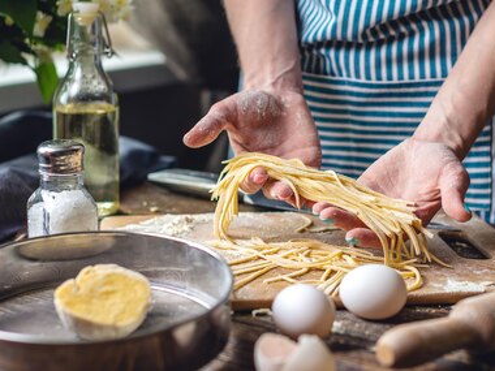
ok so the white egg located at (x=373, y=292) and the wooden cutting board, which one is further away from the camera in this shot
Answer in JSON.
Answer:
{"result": "wooden cutting board"}
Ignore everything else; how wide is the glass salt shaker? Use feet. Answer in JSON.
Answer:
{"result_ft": 0.2}
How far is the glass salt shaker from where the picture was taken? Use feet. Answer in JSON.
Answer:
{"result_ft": 4.8}
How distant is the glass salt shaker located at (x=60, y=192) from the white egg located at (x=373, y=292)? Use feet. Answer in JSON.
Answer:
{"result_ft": 1.2}
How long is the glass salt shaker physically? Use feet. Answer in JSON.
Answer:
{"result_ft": 0.3}
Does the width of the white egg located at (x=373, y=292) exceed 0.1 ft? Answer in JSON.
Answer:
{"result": true}
